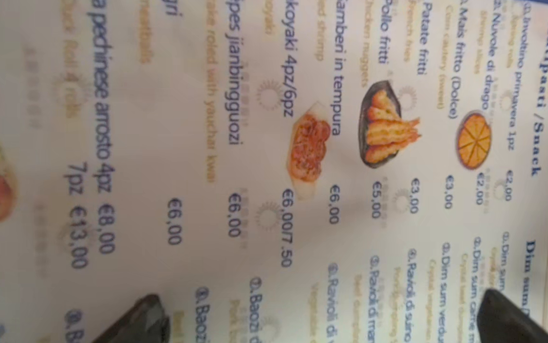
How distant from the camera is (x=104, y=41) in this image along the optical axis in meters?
0.090

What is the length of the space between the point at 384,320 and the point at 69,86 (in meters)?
0.128

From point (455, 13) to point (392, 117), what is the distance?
0.155ft

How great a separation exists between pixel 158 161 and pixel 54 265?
36 mm

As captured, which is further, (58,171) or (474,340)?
(474,340)

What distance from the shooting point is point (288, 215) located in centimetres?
11.1

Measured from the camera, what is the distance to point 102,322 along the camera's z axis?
10.6 centimetres

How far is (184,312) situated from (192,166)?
1.68 inches

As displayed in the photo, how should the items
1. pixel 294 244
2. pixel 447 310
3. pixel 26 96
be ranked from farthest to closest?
pixel 447 310
pixel 294 244
pixel 26 96

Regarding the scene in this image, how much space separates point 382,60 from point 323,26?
2.5 cm

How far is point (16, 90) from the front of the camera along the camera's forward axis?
8.9 cm

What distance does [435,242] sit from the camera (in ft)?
0.419

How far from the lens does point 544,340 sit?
0.069 metres

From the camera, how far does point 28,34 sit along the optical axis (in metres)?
0.087

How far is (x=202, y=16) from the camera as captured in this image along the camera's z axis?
93mm

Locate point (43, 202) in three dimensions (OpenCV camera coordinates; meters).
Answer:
(-0.059, 0.006, 0.096)

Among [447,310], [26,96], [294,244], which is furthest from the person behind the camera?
[447,310]

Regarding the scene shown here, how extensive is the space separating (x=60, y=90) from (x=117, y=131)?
0.053ft

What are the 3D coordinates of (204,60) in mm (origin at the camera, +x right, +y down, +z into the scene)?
(-20, -31, 96)

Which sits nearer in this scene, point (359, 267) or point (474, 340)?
point (359, 267)

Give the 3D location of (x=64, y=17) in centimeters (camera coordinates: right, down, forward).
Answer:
(-5.3, -3.8, 8.7)

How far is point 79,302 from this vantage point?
10.3 centimetres
